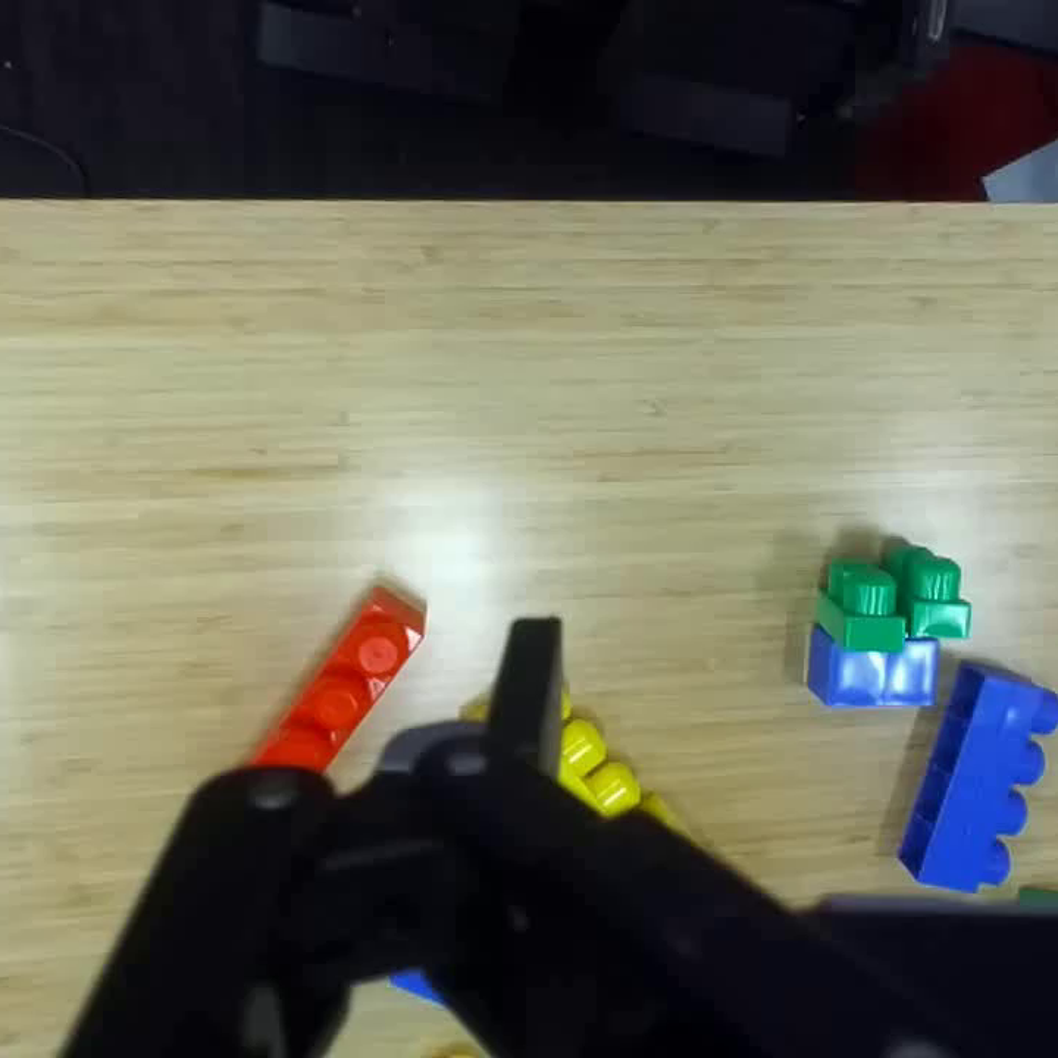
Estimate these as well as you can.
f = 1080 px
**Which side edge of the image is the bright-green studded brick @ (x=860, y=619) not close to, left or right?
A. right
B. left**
B

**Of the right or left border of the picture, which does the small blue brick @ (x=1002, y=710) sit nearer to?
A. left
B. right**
B

